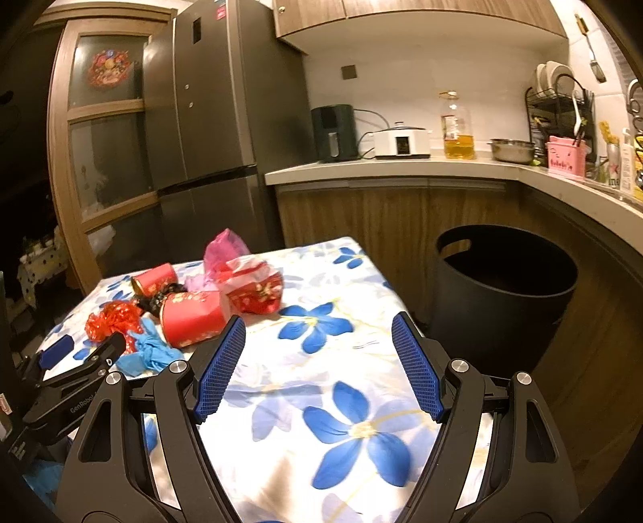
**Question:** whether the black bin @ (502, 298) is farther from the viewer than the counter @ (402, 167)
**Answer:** no

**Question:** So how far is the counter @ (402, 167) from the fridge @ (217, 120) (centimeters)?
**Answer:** Looks like 71.7 cm.

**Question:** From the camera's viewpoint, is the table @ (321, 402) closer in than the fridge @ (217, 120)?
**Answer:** yes

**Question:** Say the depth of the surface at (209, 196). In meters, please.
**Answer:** Estimated at 0.963 m.

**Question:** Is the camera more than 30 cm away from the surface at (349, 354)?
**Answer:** no

